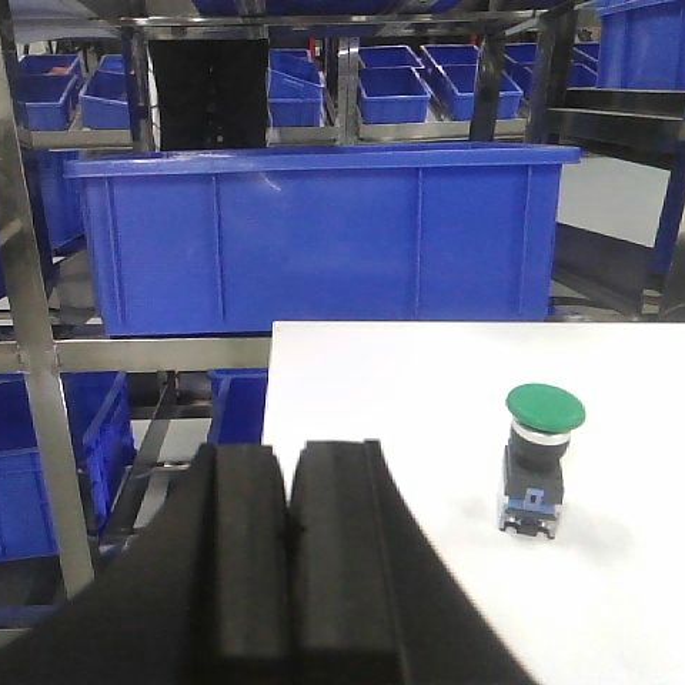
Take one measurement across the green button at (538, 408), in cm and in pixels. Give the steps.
Physical size ≈ 3.7 cm
Endpoints: (508, 408), (584, 408)
Size in pixels = 584 - 508 = 76 px
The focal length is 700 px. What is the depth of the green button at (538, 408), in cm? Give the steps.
Distance = focal length * physical size / size in pixels = 700 * 3.7 / 76 = 34.1 cm
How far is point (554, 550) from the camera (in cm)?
35.6
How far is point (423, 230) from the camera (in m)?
0.655
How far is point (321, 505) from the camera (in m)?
0.095
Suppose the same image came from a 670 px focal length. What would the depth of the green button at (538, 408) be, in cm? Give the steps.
Distance = focal length * physical size / size in pixels = 670 * 3.7 / 76 = 32.6 cm
